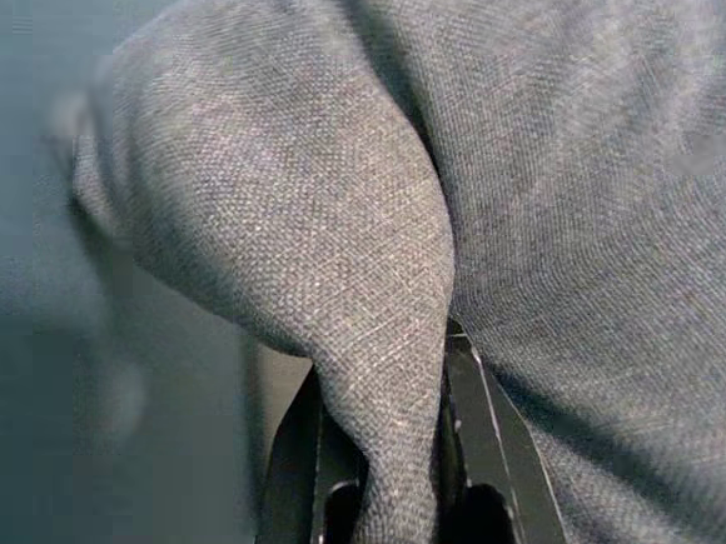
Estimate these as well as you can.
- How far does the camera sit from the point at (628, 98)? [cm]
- approximately 9.3 centimeters
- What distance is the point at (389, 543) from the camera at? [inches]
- approximately 2.5 inches
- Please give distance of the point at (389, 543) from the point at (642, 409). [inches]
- approximately 1.8 inches
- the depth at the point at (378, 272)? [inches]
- approximately 2.9 inches
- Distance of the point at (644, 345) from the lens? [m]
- approximately 0.083 meters
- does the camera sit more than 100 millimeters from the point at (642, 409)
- no
